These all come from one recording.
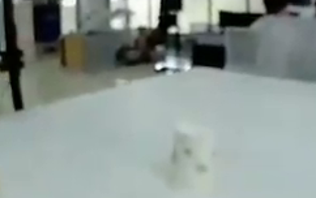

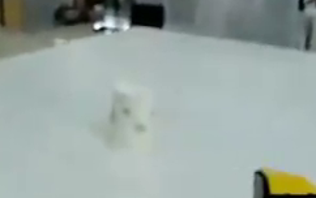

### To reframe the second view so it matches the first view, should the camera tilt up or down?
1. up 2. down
1. up

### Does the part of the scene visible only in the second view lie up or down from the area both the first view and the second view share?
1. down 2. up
1. down

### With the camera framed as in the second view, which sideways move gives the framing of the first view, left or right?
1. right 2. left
2. left

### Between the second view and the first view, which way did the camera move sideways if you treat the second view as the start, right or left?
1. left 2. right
1. left

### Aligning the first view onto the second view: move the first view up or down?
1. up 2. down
1. up

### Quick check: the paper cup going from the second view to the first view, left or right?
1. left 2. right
2. right

